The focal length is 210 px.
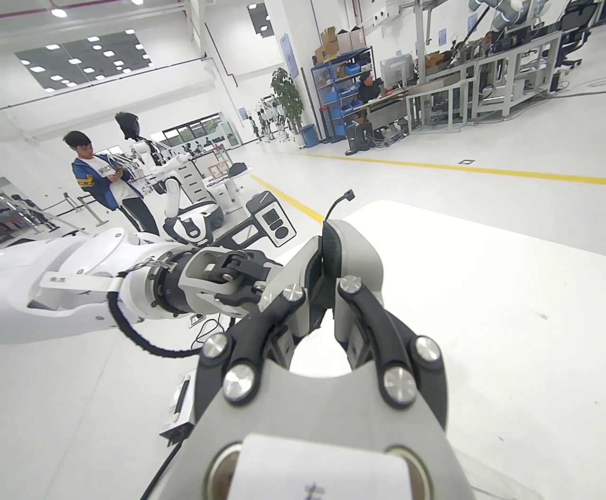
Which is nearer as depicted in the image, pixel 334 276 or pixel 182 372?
pixel 334 276

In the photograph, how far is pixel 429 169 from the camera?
7.937ft

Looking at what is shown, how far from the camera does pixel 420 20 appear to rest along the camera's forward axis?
3.26 m

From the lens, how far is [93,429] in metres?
1.08

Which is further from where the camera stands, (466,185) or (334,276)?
(466,185)

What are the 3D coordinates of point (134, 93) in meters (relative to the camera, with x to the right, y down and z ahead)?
(-4.484, -3.365, 5.062)

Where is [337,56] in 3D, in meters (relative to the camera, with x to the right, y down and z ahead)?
(0.299, -3.232, 3.833)

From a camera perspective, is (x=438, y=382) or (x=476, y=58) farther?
(x=476, y=58)

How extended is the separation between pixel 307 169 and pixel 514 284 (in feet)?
12.16

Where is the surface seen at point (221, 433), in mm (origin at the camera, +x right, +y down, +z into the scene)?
(-23, 47, 50)

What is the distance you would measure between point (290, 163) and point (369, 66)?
7.778ft

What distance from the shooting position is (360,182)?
8.876 ft

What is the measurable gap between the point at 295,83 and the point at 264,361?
5440 mm

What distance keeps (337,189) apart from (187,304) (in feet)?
8.65

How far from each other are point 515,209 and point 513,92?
2689 mm

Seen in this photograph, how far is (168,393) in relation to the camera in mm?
1119

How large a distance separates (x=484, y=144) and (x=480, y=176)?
0.84 m

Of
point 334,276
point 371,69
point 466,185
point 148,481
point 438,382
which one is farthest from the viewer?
point 371,69

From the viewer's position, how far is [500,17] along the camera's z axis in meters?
2.60

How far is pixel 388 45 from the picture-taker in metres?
4.19

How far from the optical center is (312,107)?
439.3cm

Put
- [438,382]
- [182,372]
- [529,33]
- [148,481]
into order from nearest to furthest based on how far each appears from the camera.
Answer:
1. [438,382]
2. [148,481]
3. [182,372]
4. [529,33]

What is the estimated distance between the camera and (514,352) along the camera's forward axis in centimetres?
28.4
